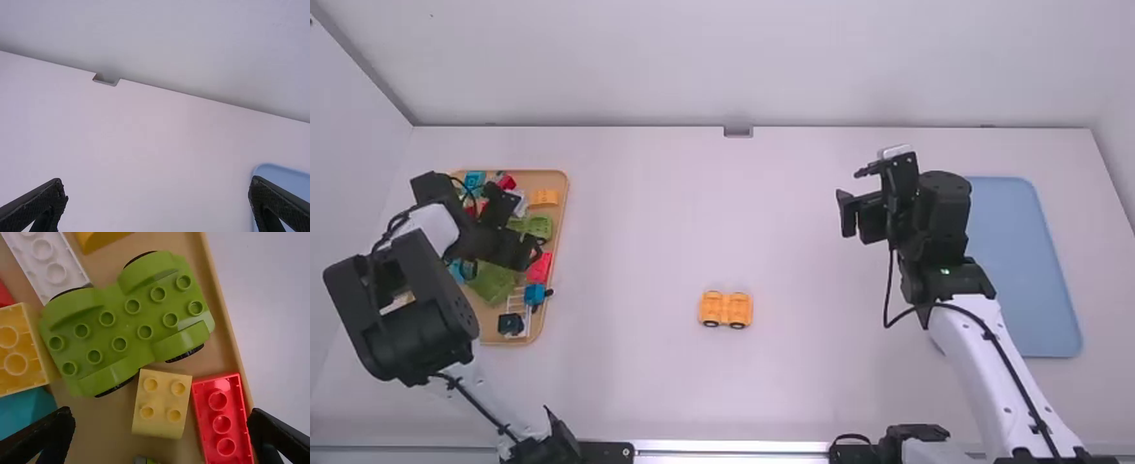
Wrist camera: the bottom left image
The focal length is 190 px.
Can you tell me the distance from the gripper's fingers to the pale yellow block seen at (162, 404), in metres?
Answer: around 0.020m
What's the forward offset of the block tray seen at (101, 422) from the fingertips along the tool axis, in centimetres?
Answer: around 2.7cm
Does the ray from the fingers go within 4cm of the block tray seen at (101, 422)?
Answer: no
